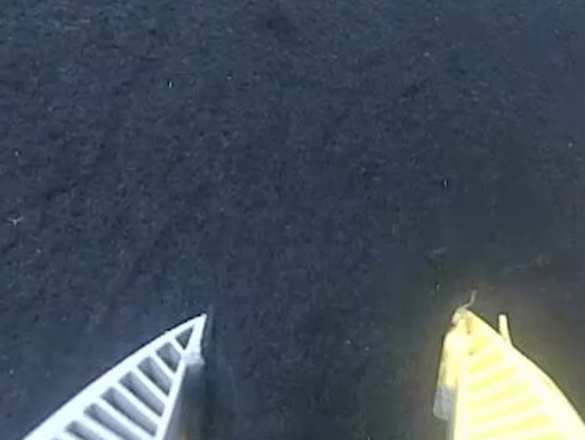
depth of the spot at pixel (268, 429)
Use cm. roughly 15.5 centimetres
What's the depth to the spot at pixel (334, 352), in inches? roughly 6.5 inches
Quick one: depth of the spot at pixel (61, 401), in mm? roughly 154 millimetres
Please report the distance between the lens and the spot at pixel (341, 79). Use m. roughly 0.219 metres
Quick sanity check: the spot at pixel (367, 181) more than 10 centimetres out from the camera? yes
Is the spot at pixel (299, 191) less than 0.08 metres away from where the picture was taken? no
